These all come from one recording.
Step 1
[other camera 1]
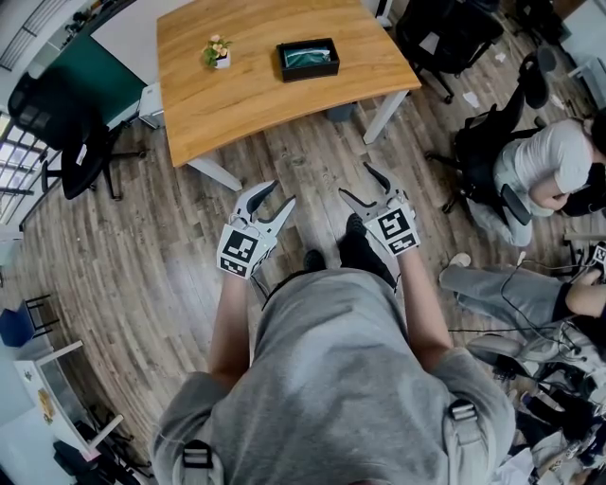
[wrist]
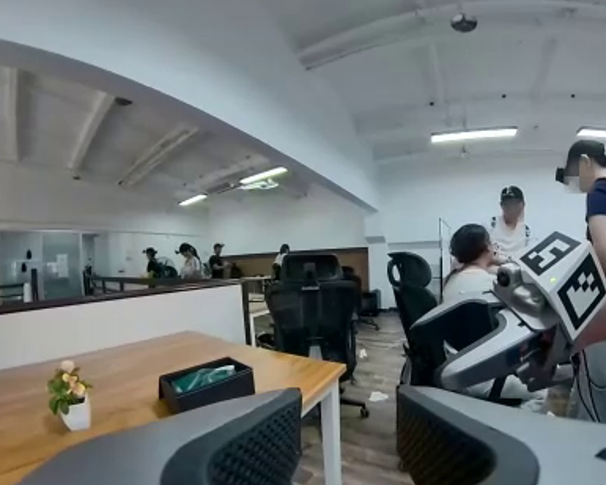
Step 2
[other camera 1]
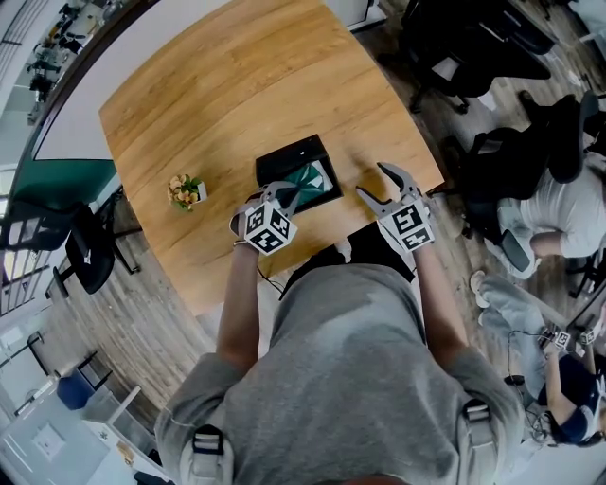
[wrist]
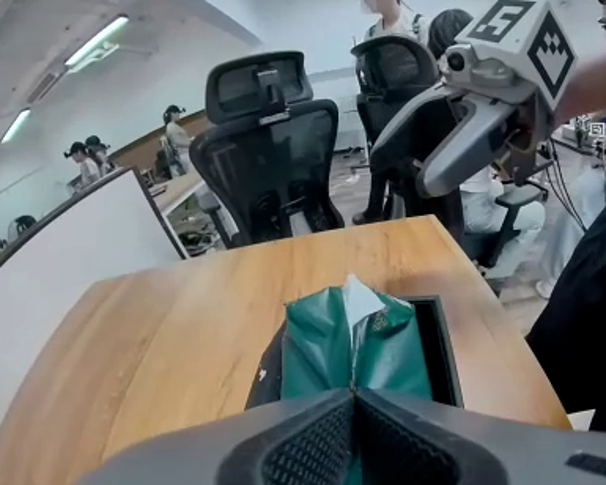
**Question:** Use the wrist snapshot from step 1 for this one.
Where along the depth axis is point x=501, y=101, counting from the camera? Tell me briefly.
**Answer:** The depth of point x=501, y=101 is 2.53 m.

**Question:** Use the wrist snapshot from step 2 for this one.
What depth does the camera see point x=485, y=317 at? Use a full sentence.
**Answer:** As far as I can tell, point x=485, y=317 is 0.23 m from the camera.

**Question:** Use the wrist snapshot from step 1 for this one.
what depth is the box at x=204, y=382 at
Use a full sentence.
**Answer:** The estimated depth of the box at x=204, y=382 from the camera is 0.52 m.

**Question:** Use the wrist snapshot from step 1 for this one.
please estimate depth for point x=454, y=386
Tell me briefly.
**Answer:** The distance between the lens and point x=454, y=386 is 0.16 m.

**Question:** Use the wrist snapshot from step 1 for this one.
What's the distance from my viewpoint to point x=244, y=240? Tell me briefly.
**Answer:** In camera coordinates, point x=244, y=240 has a depth of 6.33 m.

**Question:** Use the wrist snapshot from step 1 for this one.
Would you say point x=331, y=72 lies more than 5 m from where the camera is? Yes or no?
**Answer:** No.

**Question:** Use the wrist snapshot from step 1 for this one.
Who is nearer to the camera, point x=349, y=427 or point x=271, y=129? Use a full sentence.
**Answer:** Of the two, point x=349, y=427 and point x=271, y=129, the one nearest the camera is point x=349, y=427.

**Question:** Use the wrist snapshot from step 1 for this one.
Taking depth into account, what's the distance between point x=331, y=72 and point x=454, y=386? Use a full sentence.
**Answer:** Measured in 3D, the distance from point x=331, y=72 to point x=454, y=386 is 3.55 m.

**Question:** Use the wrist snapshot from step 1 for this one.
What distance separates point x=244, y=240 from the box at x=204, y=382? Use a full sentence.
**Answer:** The distance separating point x=244, y=240 and the box at x=204, y=382 is roughly 5.97 m.

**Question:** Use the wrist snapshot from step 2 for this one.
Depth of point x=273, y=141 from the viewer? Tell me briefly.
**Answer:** From the lens, point x=273, y=141 is about 0.76 m away.

